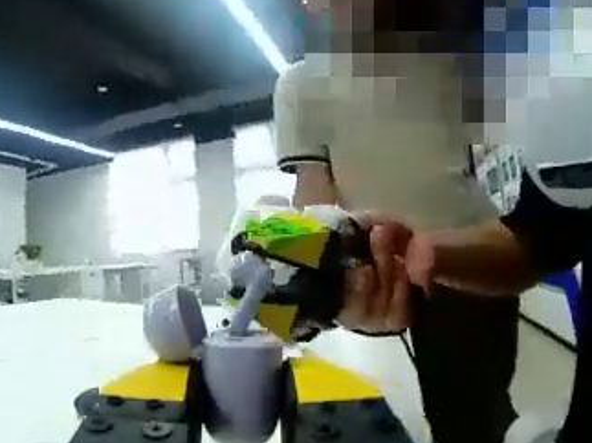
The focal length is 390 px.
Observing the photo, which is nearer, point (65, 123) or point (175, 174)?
point (65, 123)

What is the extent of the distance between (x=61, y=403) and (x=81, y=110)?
442.3 centimetres

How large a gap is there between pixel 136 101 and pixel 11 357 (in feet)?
13.547

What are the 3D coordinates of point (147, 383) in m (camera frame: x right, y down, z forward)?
(-0.038, 0.045, 0.092)

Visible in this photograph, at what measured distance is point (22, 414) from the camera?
0.289 meters

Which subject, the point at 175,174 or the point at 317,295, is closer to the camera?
the point at 317,295

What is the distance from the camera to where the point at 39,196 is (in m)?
5.400

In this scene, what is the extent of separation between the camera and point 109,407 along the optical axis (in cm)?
7.7

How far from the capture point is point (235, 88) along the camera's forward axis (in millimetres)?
4156

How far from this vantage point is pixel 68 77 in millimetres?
3081

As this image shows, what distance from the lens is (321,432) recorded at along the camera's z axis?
0.074m

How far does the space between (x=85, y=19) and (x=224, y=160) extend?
2902mm

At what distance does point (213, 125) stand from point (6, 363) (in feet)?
16.004

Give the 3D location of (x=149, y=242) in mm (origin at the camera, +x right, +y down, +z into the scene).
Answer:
(-2004, 320, 5051)

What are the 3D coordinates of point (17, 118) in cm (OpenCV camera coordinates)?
(-323.7, -115.2, 353.5)

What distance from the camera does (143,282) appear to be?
4.694 meters

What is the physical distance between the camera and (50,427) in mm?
277

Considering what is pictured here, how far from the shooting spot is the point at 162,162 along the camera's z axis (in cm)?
520.8

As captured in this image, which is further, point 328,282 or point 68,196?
point 68,196

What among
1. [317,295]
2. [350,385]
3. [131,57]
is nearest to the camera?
[350,385]

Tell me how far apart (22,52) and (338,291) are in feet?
11.329

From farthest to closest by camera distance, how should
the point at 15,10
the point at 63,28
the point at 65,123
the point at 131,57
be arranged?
the point at 65,123
the point at 131,57
the point at 63,28
the point at 15,10

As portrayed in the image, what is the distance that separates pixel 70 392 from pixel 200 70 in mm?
3765
